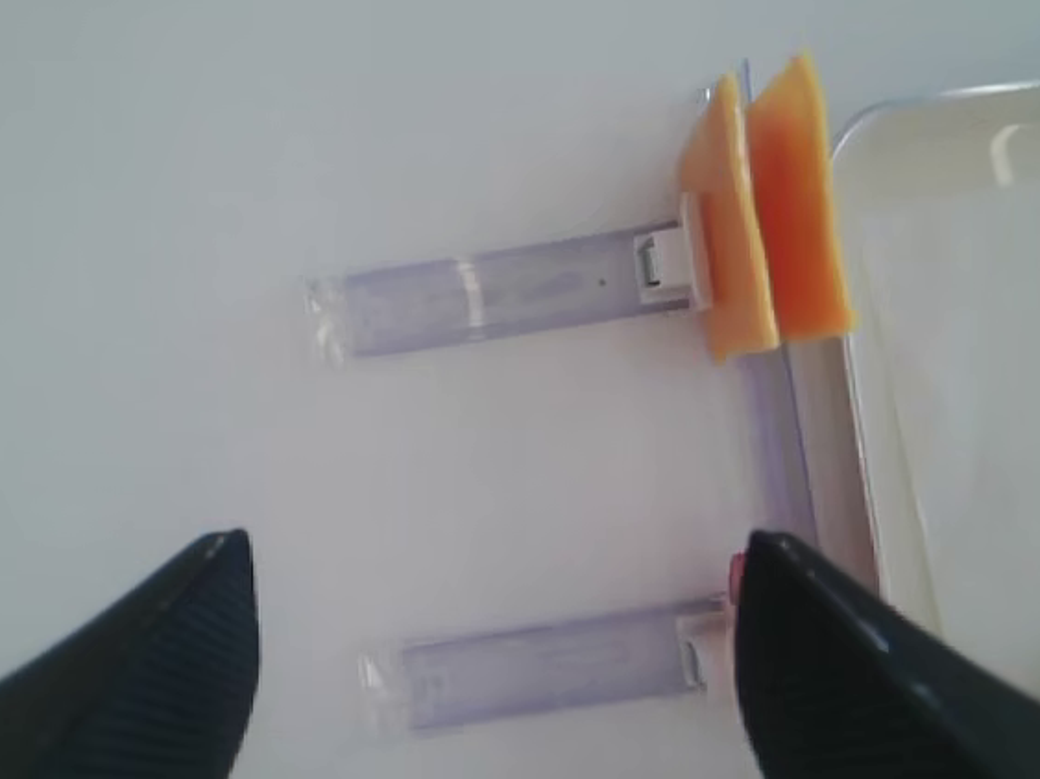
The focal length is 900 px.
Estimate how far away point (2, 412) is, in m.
0.371
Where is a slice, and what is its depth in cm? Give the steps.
Position in the image: (787, 117)
Endpoints: (779, 76), (816, 337)
Apparent span = √((816 − 779)² + (337 − 76)²) = 264 px
Real span ≈ 8.2 cm
Depth = focal length × real span / apparent span = 900 × 8.2 / 264 = 28.0 cm
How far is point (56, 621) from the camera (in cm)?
37.0
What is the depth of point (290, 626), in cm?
36.7
